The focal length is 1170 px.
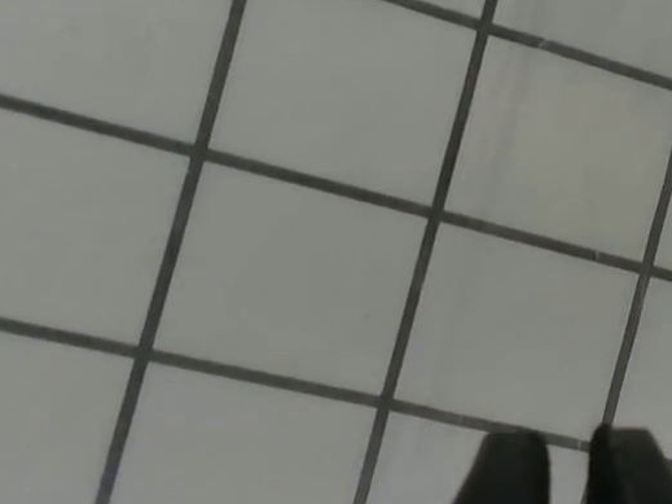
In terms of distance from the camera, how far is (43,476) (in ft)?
0.759

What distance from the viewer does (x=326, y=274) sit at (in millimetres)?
234

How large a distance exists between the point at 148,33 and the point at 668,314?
12.0cm

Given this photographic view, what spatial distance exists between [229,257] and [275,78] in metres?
0.036

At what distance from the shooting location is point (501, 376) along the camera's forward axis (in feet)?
0.787

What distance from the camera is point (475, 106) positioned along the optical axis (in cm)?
23.5

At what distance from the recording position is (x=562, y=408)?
0.242m

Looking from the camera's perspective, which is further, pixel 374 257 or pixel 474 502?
pixel 374 257

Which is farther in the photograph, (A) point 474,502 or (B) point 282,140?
(B) point 282,140

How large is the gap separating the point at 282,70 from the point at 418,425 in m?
0.076

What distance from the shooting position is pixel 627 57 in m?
0.238

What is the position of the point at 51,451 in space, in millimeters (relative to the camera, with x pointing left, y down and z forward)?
(52, 37, 231)

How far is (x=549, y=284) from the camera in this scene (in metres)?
0.239

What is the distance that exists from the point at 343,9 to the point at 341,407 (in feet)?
0.258

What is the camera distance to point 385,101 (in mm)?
233

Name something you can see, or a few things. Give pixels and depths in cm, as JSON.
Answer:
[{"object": "white-black tablecloth", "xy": [336, 115], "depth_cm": 23.2}]

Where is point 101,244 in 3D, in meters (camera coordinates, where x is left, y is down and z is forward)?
(0.043, -0.002, 0.229)
